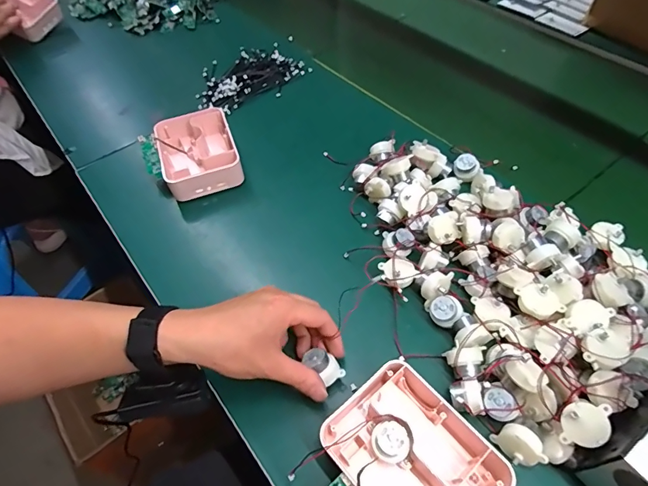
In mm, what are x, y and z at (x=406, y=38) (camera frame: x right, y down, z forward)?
(158, -393, 780)

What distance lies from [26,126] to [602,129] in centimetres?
111.0

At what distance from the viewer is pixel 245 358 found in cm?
33.3

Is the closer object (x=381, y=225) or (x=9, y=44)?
(x=381, y=225)

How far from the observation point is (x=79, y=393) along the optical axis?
93.8cm

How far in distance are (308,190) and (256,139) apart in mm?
132

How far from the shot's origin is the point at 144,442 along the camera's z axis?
844mm

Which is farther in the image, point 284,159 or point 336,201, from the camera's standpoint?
point 284,159

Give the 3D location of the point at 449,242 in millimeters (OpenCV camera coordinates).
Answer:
(135, 0, 440)

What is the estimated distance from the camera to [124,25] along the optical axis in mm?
809

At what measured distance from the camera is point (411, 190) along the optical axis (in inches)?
18.15

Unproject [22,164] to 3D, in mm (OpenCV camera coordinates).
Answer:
(-625, -163, 834)

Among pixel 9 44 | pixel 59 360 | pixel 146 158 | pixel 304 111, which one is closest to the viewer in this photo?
pixel 59 360

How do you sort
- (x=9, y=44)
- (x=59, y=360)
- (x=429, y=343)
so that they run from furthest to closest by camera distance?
(x=9, y=44), (x=429, y=343), (x=59, y=360)

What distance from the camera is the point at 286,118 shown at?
2.092 feet

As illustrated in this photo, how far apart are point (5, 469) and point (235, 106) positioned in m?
0.951

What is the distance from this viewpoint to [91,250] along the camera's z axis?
1327 millimetres

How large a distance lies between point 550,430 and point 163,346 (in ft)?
1.066

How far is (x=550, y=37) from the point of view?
0.772 meters

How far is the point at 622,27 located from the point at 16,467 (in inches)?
59.62

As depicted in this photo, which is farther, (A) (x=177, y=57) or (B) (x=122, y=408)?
(A) (x=177, y=57)

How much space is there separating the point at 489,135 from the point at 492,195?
0.678 feet

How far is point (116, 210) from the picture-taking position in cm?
54.3
